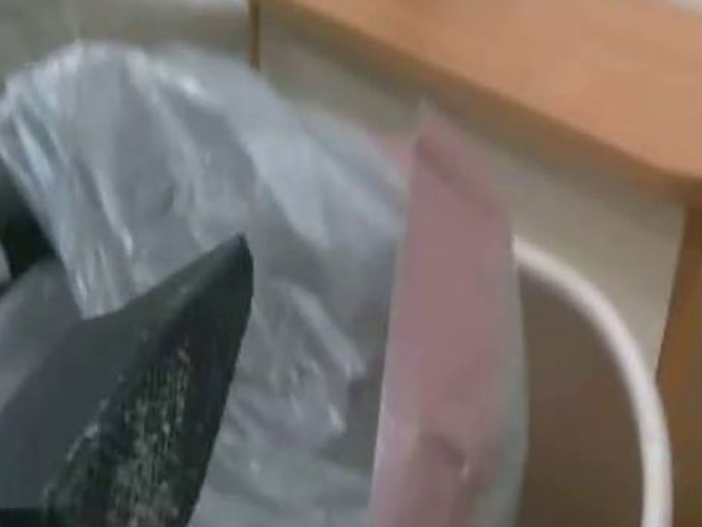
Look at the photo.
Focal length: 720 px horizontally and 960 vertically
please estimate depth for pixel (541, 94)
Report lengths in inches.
15.9in
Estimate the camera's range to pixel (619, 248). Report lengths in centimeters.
37.5cm
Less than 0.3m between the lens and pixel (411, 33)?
No
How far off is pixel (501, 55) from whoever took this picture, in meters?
0.463m
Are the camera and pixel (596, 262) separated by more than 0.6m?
No
